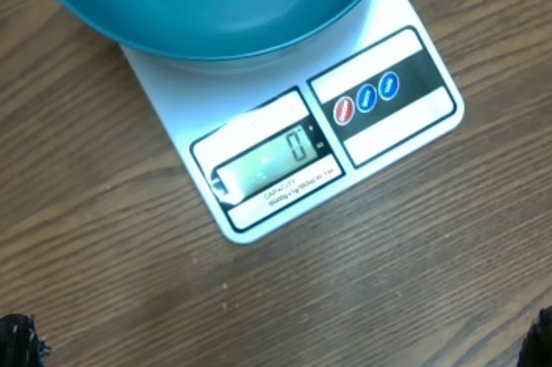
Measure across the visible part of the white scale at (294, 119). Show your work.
Physical span: about 15.1 cm
Edges: (177, 150), (419, 20)
Span in pixels = sqrt((419 - 177)^2 + (150 - 20)^2) = 275 px
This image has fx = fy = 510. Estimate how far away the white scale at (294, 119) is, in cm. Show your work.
Depth = focal length * physical span / span in pixels = 510 * 15.1 / 275 = 28.0 cm
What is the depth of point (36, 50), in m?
0.300
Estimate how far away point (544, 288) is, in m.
0.286
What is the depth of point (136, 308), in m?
0.283
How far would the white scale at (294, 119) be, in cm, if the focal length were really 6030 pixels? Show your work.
Depth = focal length * physical span / span in pixels = 6030 * 15.1 / 275 = 331.1 cm
